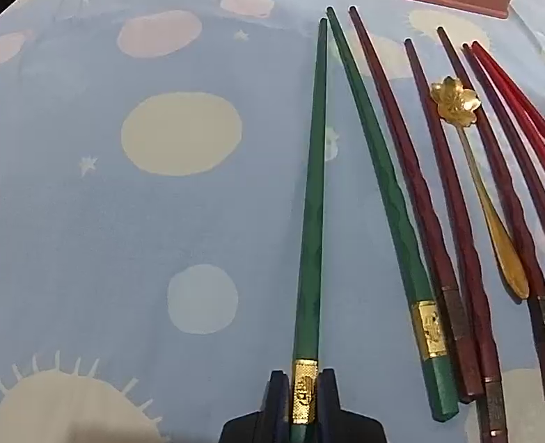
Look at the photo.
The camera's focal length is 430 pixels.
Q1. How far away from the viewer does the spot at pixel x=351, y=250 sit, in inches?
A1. I'd say 6.0 inches.

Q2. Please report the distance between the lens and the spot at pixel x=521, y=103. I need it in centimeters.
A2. Around 22.0 centimeters.

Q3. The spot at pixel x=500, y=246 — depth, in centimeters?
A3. About 15.6 centimeters.

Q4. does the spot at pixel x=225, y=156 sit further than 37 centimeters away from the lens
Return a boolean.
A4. False

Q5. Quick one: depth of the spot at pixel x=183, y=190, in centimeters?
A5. Estimated at 16.3 centimeters.

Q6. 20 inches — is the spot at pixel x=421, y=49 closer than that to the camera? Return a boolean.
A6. True

